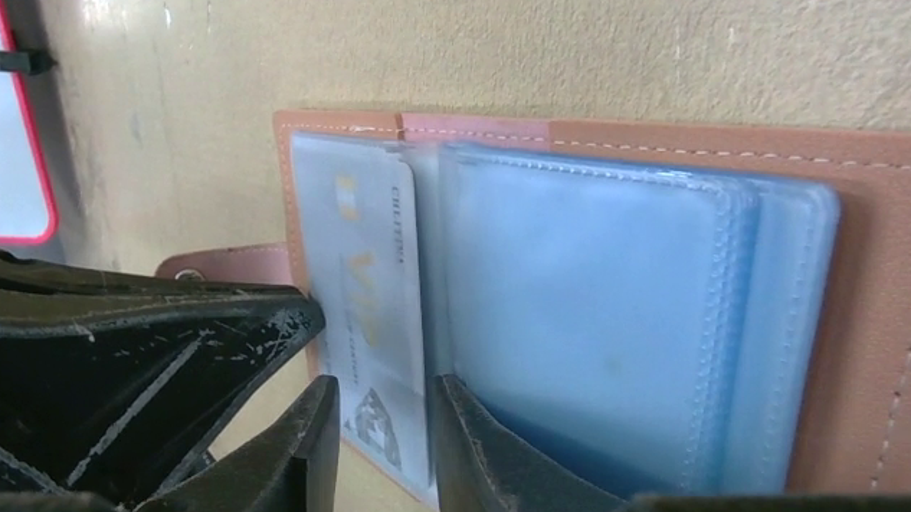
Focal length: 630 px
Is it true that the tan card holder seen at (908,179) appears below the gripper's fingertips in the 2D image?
No.

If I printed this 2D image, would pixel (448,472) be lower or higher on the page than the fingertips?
Pixel (448,472) is lower in the 2D image.

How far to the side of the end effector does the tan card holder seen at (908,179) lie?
Looks like 61 mm to the right.

